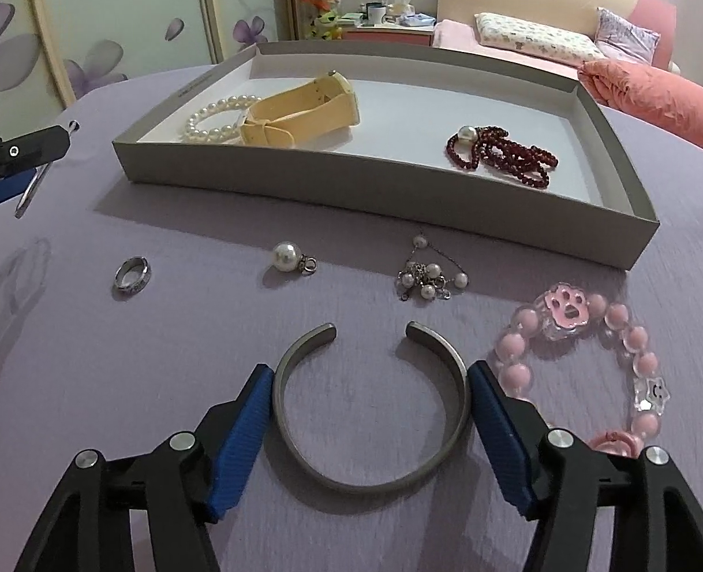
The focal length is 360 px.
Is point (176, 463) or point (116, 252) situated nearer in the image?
point (176, 463)

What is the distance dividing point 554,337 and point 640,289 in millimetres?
69

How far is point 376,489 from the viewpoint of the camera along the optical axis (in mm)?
98

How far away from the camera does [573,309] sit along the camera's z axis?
0.414 feet

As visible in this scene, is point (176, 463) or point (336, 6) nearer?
point (176, 463)

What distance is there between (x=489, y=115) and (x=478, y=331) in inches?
7.68

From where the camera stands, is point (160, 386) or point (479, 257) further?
point (479, 257)

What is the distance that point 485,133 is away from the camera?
0.21 metres

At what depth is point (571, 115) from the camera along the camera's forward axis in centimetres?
24.1

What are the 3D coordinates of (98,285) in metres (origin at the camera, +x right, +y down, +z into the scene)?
(-0.139, 0.001, 0.160)

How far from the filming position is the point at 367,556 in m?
0.09

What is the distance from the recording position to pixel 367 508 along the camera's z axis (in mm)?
97

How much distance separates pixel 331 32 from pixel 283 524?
217.6 cm

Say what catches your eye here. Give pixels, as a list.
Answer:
- grey cuff bracelet (373, 472)

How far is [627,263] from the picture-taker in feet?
0.46

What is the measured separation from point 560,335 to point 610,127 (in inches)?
6.44

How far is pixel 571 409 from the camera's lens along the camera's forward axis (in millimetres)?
110

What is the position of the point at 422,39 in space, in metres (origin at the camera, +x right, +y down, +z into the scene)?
(0.340, -1.239, 1.452)
